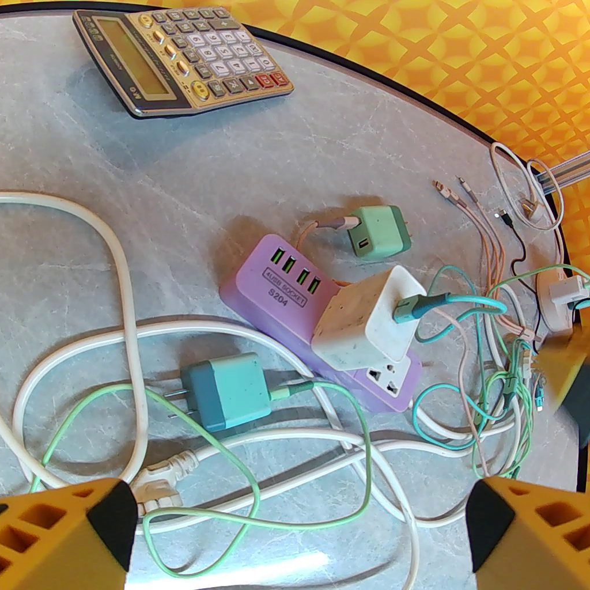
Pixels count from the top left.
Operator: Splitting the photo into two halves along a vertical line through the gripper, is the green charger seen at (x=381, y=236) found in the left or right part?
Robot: right
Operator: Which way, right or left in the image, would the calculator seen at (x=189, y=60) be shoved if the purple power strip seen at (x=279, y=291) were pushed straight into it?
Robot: left
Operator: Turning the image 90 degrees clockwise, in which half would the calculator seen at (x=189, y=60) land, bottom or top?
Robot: top
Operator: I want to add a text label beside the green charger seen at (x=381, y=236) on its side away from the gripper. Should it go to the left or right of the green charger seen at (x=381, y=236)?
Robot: right
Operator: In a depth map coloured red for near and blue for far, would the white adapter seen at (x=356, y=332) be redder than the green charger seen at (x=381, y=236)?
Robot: yes
